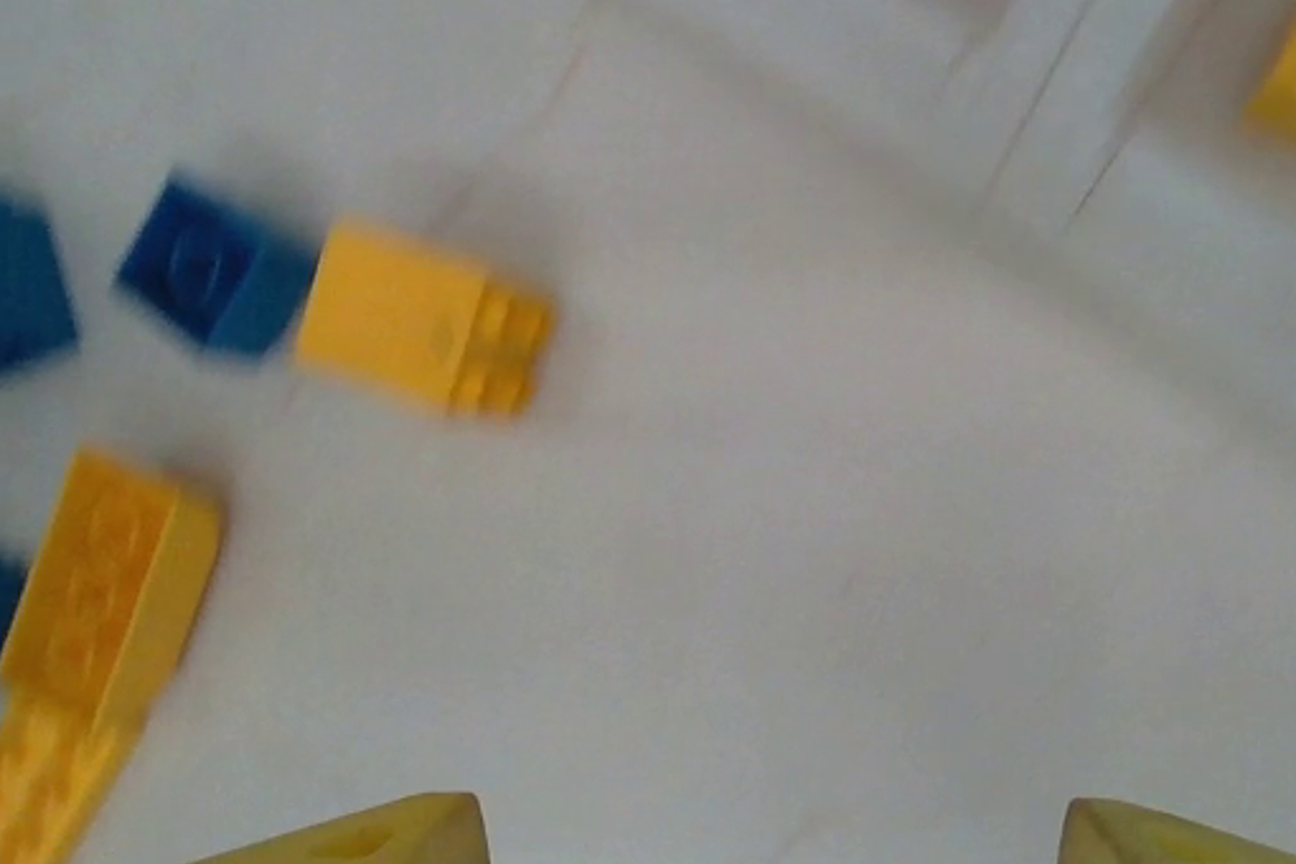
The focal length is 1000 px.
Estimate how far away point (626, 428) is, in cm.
22.9
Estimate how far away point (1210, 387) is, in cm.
20.3
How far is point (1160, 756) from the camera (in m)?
0.205
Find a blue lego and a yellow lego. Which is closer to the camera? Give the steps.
Blue lego: pixel (209, 265), depth ≈ 22.9 cm
Yellow lego: pixel (412, 321), depth ≈ 20.5 cm
Depths: 20.5 < 22.9
Closer to the camera: yellow lego
